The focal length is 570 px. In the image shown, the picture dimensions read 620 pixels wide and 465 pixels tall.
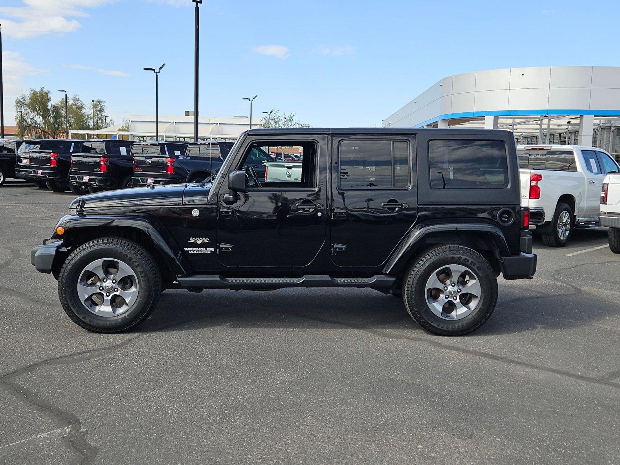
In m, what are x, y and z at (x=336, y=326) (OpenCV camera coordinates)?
(0.26, 0.89, 5.40)

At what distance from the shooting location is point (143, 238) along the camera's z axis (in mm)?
5226

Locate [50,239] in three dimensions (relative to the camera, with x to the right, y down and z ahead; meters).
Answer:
(-2.45, 0.07, 5.34)

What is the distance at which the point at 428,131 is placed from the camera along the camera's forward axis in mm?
5217

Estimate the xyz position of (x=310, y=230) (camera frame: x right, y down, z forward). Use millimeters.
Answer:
(5, -16, 5141)

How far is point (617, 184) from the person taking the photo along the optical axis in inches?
361

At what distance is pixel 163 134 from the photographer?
62.7 metres

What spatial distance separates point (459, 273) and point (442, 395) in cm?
155

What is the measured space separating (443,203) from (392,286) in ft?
3.01

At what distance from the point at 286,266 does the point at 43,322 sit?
237 centimetres

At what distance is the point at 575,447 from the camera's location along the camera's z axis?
3.15 m

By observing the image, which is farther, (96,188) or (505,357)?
(96,188)

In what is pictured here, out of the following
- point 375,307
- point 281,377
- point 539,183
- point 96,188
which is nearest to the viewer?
point 281,377

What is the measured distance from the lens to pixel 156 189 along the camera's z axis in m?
5.35

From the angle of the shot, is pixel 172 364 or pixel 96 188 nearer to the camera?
pixel 172 364

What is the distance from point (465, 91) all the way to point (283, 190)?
106ft

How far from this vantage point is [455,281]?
16.8 ft

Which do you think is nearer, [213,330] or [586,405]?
[586,405]

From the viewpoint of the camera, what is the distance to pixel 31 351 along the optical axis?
4.57m

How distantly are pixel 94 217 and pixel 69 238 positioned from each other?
396 millimetres

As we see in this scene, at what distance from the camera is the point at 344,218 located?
5129mm

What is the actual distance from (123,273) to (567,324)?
14.0 feet

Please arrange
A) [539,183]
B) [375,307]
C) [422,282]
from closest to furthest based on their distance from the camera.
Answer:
[422,282], [375,307], [539,183]
